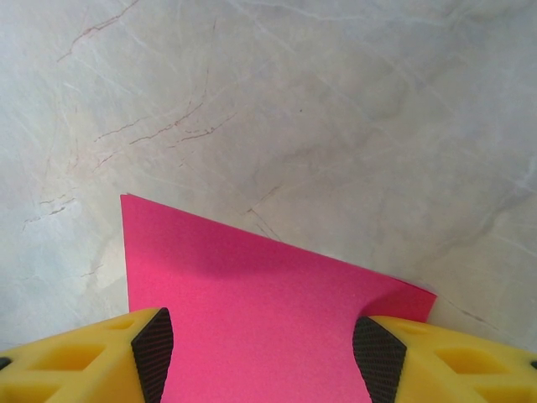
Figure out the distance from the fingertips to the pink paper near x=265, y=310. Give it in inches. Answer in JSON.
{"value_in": 0.3}
